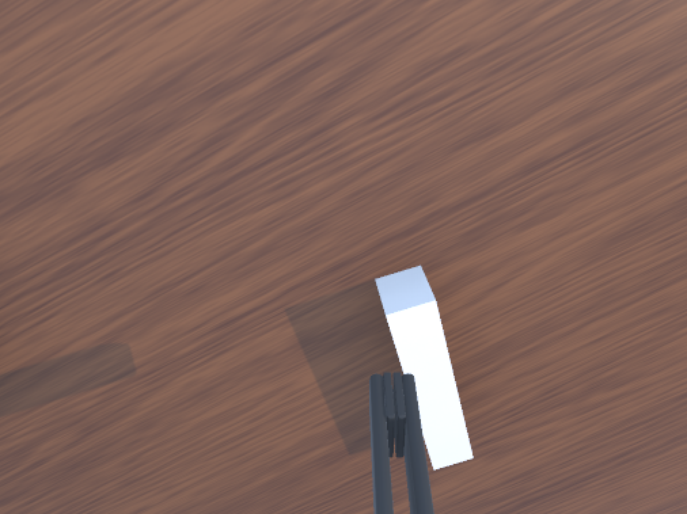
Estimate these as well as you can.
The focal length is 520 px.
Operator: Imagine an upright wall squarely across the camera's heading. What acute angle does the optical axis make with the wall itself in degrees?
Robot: 36°
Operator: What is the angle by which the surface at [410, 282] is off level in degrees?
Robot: 90°
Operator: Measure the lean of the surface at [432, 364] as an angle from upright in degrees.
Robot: 90°
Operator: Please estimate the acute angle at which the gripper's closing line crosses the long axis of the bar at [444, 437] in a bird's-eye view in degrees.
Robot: 76°
